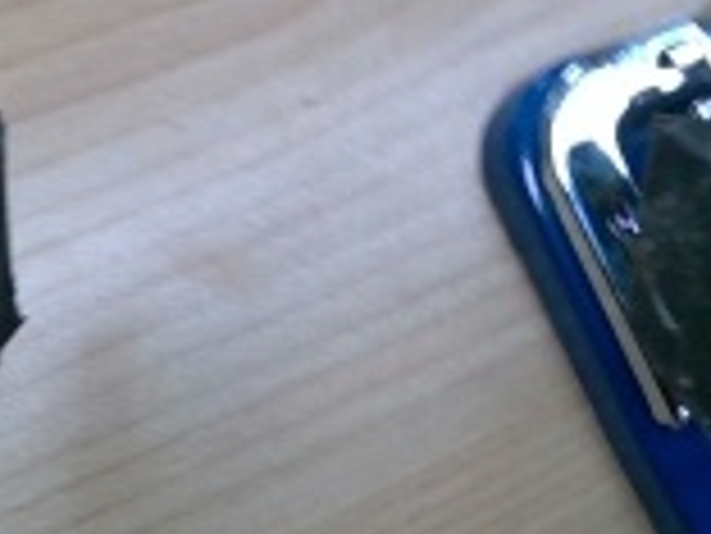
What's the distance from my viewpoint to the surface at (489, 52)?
15.0 cm, roughly.
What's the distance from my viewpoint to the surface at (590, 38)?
15.3 cm, roughly.
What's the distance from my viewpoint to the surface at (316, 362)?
13.6 cm, roughly.
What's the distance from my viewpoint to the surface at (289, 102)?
14.5 cm, roughly.
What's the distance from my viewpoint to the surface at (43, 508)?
12.8 cm, roughly.
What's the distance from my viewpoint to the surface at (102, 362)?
13.3 cm, roughly.
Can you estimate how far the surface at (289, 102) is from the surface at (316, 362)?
It's about 3.8 cm.
